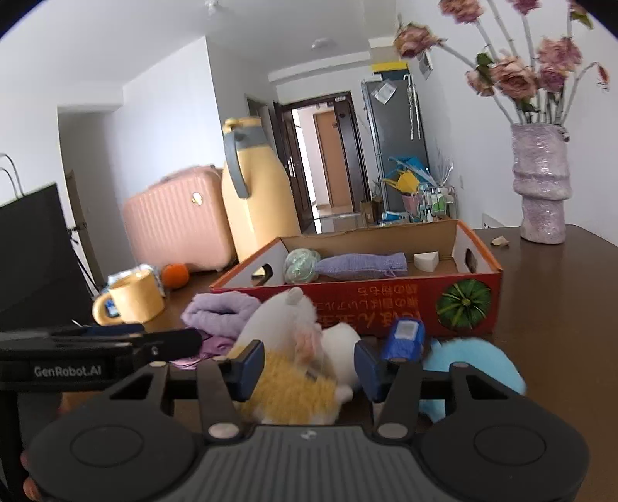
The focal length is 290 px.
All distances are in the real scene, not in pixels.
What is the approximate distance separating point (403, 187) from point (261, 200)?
2.379m

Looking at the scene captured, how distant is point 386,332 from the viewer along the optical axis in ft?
0.961

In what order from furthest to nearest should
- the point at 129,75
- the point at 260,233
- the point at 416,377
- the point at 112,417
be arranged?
the point at 129,75, the point at 260,233, the point at 416,377, the point at 112,417

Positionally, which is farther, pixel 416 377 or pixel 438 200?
pixel 438 200

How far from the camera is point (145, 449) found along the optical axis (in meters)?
0.047

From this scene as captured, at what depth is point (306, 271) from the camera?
18.23 inches

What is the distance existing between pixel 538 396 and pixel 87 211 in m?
4.888

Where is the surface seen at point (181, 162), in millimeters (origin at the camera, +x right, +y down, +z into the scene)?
(-1412, -1266, 2753)

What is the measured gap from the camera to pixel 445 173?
204.4 centimetres

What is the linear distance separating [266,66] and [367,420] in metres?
4.725

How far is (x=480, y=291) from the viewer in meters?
0.242

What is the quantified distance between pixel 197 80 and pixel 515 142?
310.4 centimetres

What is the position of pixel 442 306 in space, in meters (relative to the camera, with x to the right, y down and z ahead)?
(0.129, 0.028, 0.260)

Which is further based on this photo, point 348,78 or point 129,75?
point 348,78

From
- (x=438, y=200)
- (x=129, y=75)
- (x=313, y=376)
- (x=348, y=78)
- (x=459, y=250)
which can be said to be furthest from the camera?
(x=348, y=78)

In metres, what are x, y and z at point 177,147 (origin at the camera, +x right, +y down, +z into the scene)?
(-1.459, -1.432, 2.697)

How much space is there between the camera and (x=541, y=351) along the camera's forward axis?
208 millimetres

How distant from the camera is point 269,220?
1.735ft

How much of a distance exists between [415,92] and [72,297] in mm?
3179

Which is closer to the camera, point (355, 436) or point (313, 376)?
point (355, 436)

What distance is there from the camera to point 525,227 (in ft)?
1.539

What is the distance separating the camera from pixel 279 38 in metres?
2.608

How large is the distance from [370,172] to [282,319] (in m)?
4.661
